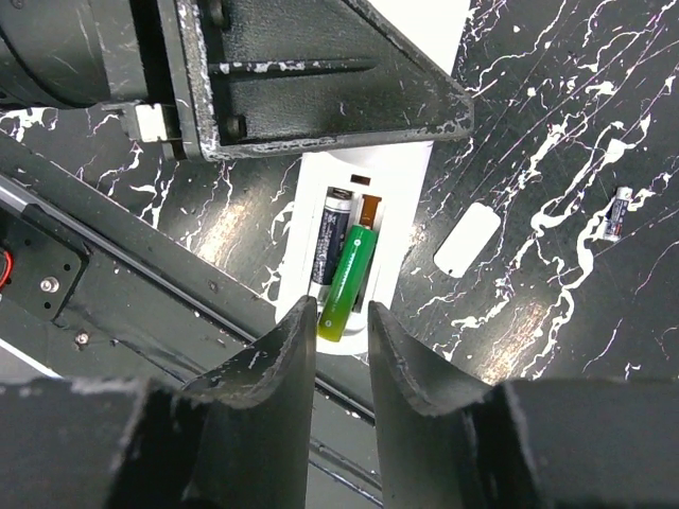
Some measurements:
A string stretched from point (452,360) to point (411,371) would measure 11.3 inches.
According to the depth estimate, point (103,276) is 14.2 inches from the camera.
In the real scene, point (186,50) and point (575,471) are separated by 4.7 inches, point to point.
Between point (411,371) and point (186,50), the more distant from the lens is point (186,50).
